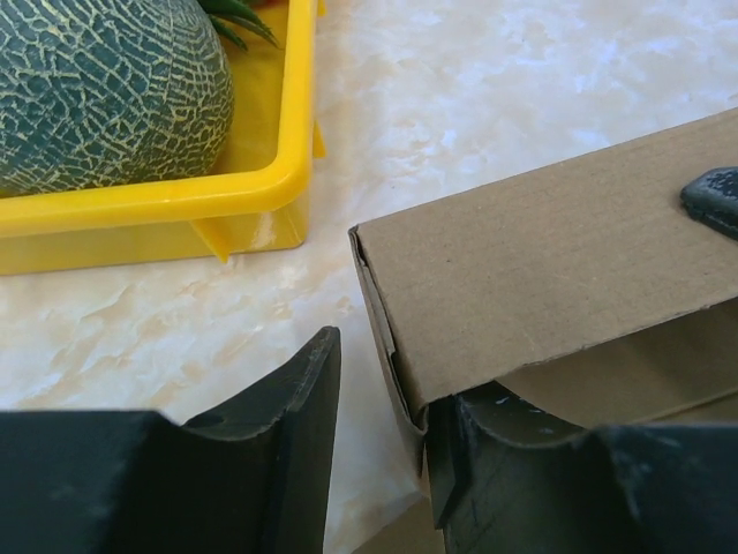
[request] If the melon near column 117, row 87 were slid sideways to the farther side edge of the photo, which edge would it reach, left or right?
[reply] right
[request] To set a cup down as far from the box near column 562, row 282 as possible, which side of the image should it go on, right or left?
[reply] left
